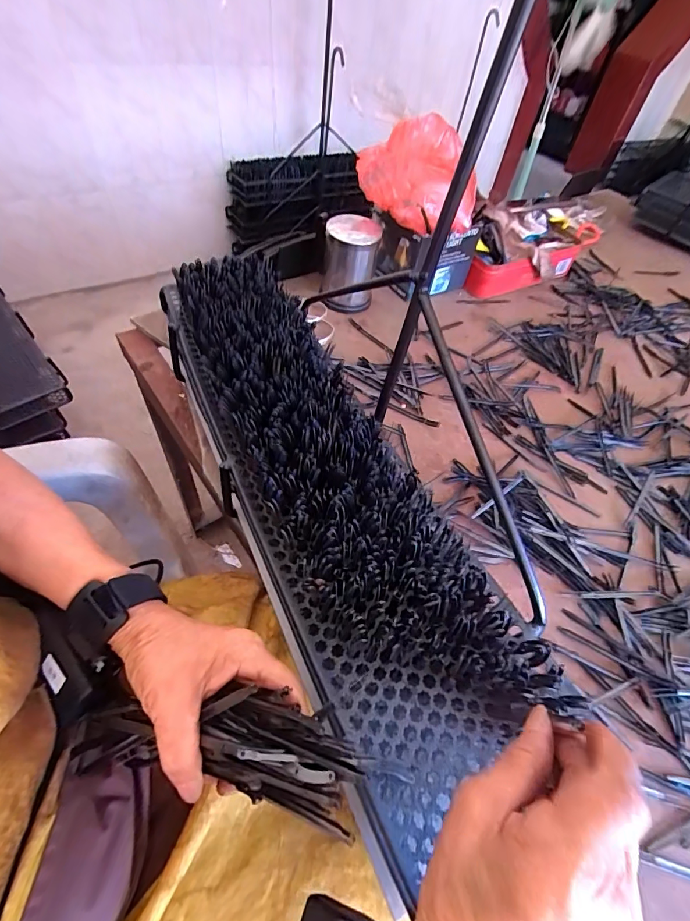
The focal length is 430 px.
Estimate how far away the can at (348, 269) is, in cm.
65.5
